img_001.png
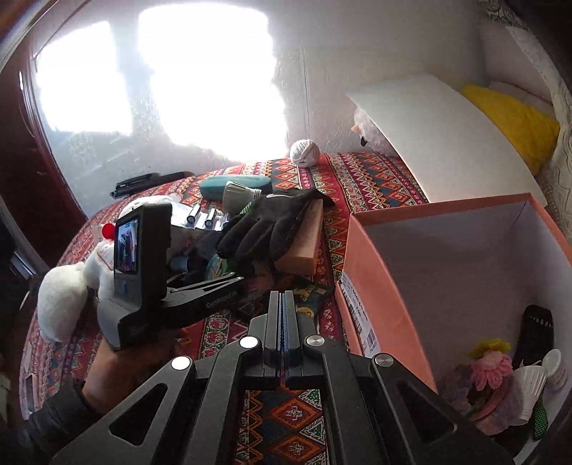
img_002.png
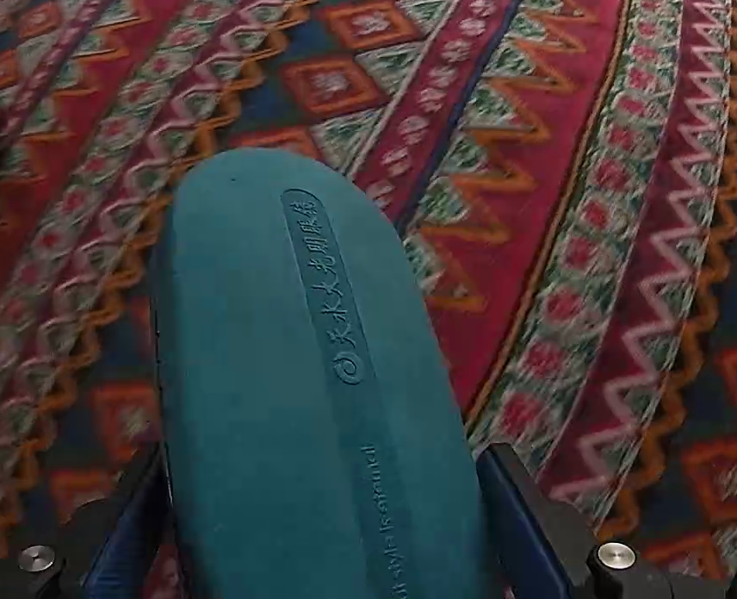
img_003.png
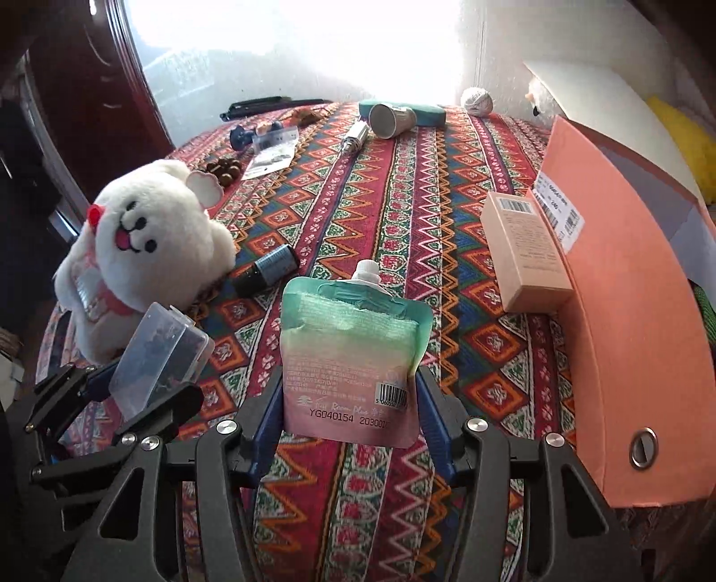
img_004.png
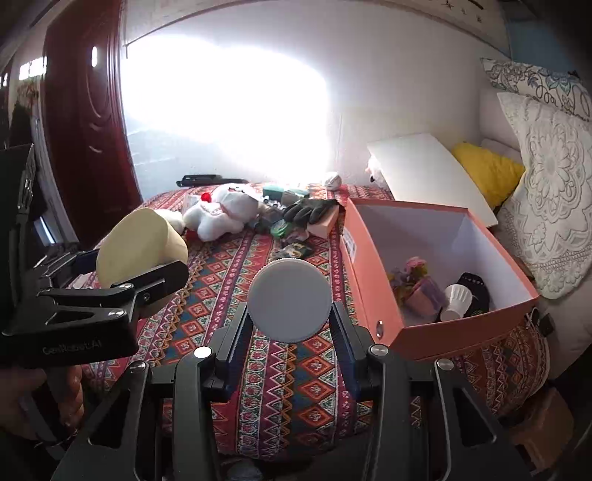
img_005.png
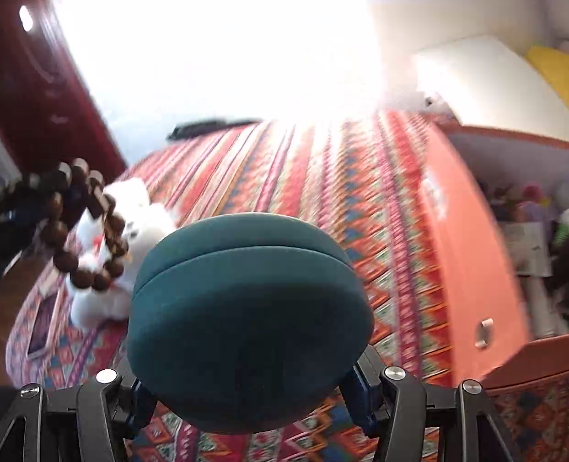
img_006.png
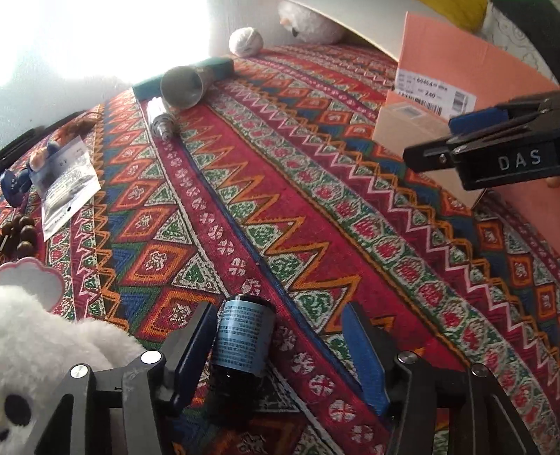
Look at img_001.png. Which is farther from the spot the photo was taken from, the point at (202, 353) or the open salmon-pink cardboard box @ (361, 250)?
The point at (202, 353).
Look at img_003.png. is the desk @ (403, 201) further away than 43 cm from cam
No.
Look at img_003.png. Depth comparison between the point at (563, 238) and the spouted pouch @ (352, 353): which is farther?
The point at (563, 238).
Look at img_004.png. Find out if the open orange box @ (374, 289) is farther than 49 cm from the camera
No.
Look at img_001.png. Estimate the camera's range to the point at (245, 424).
16.7 cm.
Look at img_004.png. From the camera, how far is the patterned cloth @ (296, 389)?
28.8 cm.
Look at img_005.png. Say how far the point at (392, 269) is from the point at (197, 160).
59.2 cm.
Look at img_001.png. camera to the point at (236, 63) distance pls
43.1 cm.
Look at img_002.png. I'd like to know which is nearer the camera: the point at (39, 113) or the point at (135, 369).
The point at (135, 369).
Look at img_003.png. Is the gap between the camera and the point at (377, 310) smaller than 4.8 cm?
No.
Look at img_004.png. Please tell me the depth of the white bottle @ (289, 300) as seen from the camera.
10.2 cm.
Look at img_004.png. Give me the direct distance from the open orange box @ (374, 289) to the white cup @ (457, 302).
17.7 cm.
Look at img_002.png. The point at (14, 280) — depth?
21.3 cm.
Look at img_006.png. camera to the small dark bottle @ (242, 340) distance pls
9.2 cm.
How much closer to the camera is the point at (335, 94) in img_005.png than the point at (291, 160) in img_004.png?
15.7 cm.
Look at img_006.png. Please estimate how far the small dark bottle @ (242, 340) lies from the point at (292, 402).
4.6 cm.
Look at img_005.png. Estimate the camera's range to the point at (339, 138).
63.1 cm.
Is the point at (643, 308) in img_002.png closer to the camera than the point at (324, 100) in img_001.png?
Yes.
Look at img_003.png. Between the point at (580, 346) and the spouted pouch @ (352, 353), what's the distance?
19.1 cm.
